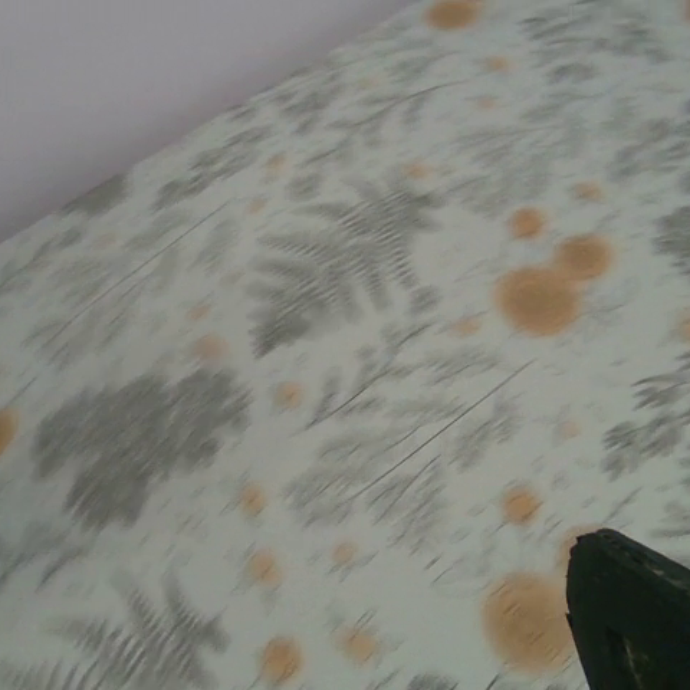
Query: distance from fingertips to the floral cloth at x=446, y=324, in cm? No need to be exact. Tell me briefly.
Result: Close to 29 cm.
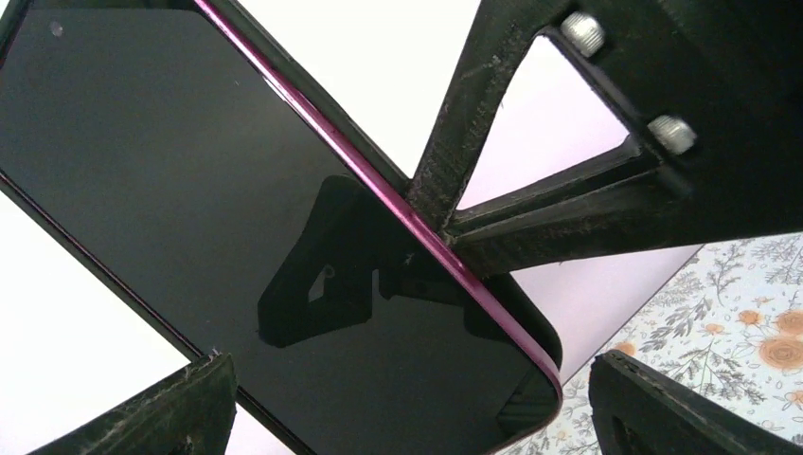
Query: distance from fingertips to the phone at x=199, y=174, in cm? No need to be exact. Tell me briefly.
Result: Close to 7 cm.
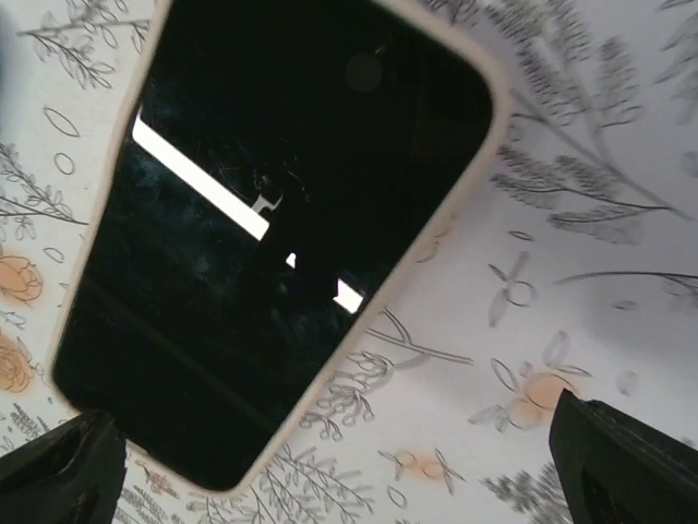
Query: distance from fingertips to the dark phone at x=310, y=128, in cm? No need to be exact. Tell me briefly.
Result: Close to 7 cm.
